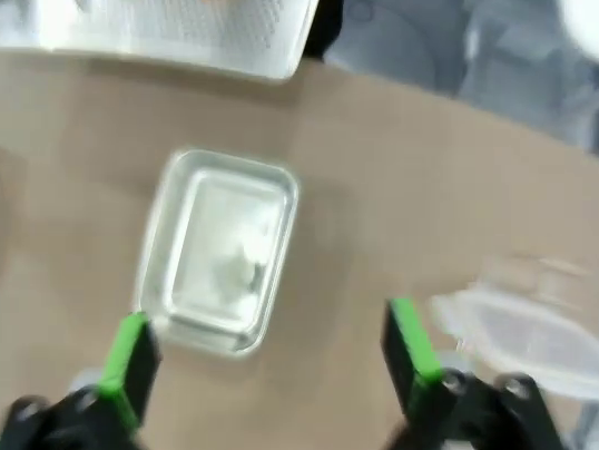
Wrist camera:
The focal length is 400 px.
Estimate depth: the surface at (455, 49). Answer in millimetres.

1406

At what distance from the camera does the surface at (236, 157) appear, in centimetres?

43.6

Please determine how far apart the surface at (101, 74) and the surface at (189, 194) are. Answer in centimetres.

21.2

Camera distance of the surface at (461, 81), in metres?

1.389

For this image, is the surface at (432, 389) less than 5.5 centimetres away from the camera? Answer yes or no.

No.

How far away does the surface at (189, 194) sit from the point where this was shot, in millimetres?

431

